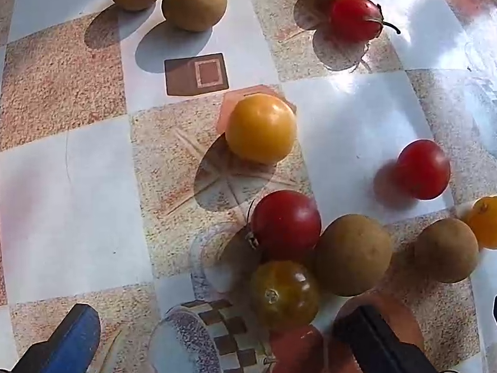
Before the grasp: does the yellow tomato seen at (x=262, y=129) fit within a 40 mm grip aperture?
yes
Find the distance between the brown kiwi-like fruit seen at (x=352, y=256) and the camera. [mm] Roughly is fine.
99
